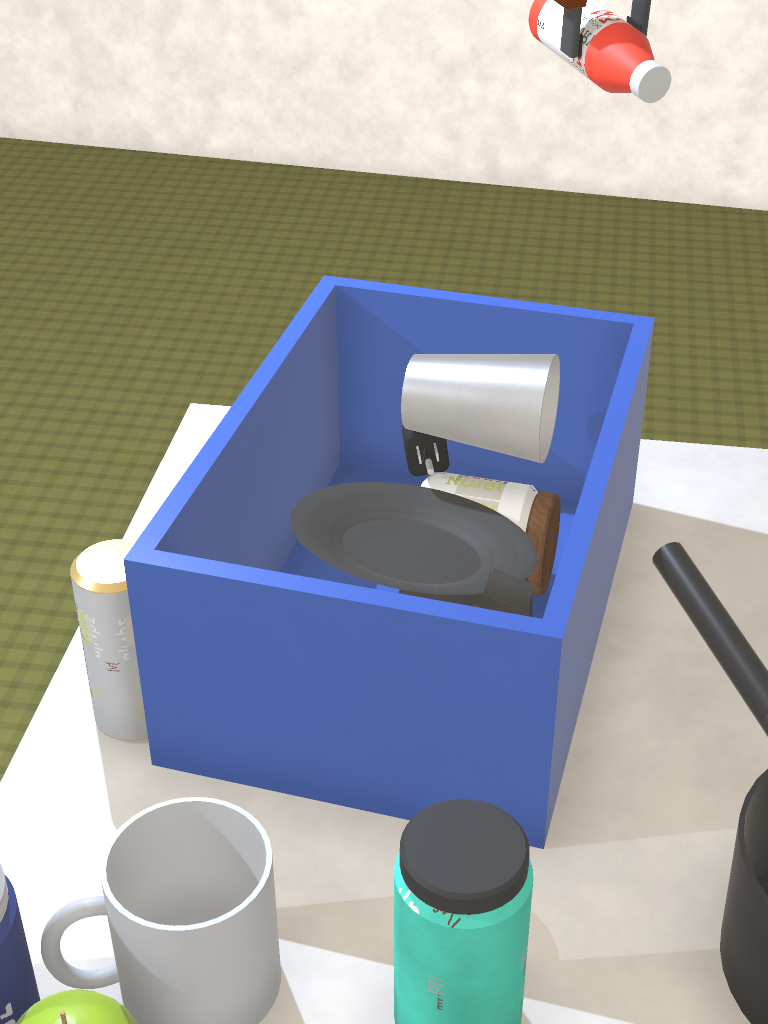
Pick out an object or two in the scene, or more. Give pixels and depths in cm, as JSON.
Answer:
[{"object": "jar", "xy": [461, 916], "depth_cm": 69.4}, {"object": "plug", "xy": [425, 453], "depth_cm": 105.7}]

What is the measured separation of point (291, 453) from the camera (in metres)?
1.09

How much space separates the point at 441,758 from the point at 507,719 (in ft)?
0.19

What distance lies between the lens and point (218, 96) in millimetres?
3314

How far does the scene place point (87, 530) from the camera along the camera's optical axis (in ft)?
7.28

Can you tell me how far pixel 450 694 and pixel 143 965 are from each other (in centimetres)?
22.6

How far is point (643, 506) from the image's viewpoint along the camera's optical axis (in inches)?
46.52

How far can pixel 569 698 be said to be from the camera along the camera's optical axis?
0.90m

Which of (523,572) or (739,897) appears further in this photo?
(523,572)

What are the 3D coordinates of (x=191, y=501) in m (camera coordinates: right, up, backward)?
(-0.120, 0.007, -0.904)

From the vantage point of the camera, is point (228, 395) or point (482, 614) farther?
point (228, 395)

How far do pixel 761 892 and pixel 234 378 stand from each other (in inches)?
76.61

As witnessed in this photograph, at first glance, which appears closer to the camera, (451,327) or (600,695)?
(600,695)

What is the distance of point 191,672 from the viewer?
0.89 metres

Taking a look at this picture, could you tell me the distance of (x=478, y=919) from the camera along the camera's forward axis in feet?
2.27

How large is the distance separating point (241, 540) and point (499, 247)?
6.908 ft

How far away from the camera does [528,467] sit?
1.18 meters

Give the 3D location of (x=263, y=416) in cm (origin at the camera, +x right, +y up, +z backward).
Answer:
(-8.4, 6.7, -101.4)
